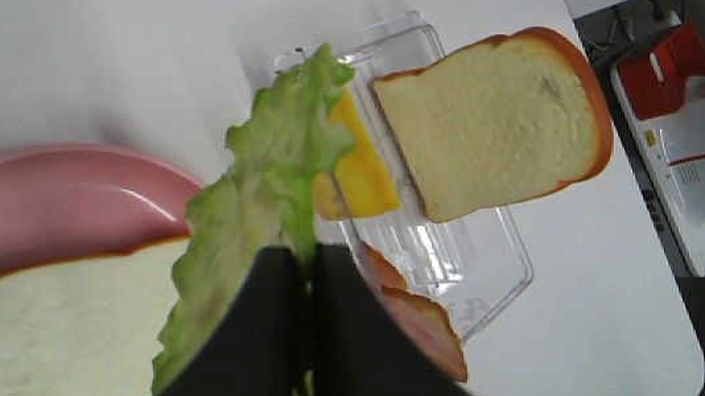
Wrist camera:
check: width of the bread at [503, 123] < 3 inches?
no

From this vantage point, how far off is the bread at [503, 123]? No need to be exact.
16 inches

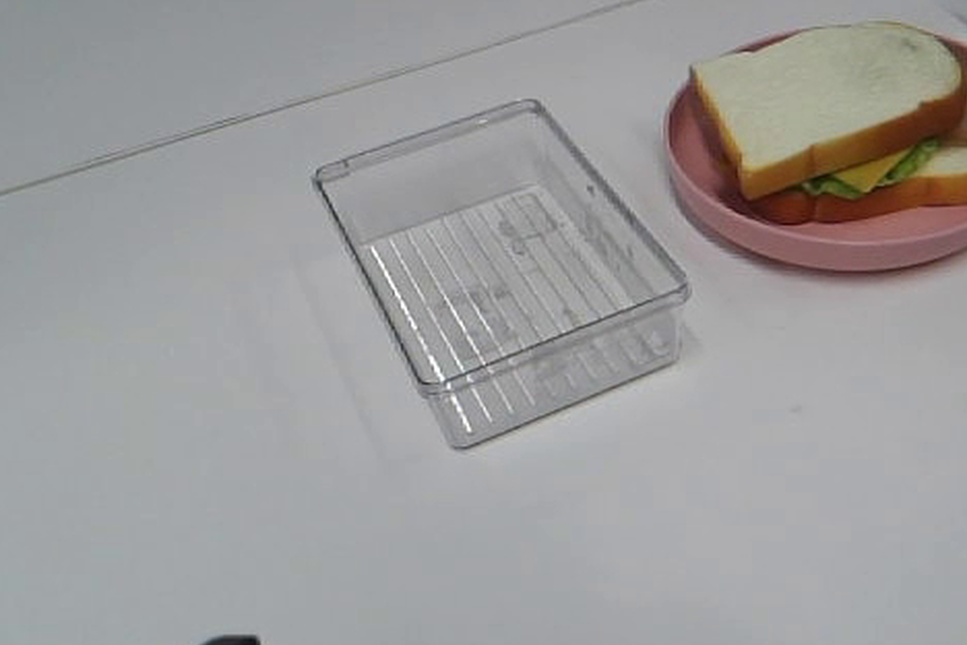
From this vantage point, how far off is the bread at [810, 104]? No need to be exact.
21 inches

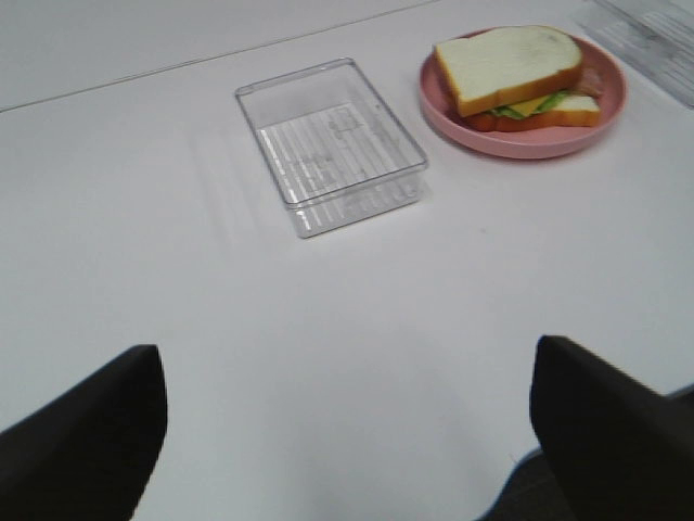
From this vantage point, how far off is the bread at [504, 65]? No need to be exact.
21 inches

